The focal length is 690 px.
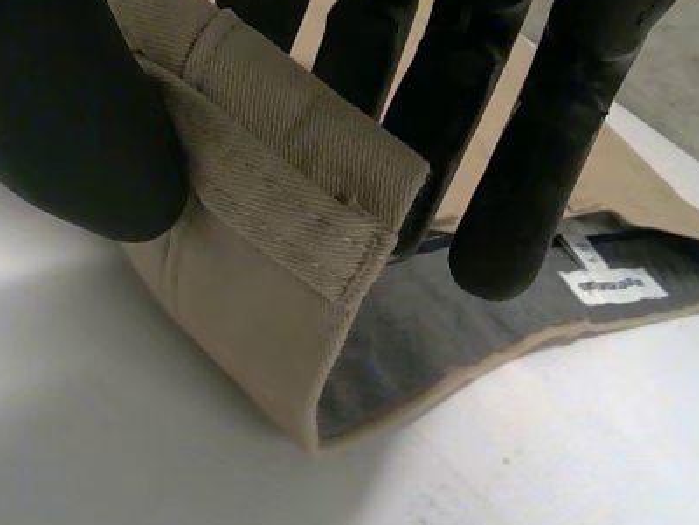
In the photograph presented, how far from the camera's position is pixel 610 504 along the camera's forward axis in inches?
9.56

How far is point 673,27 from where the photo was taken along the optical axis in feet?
1.994

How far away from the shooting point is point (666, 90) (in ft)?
2.042

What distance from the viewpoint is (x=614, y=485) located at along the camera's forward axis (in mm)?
251

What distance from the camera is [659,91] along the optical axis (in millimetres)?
626

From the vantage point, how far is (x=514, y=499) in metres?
0.225
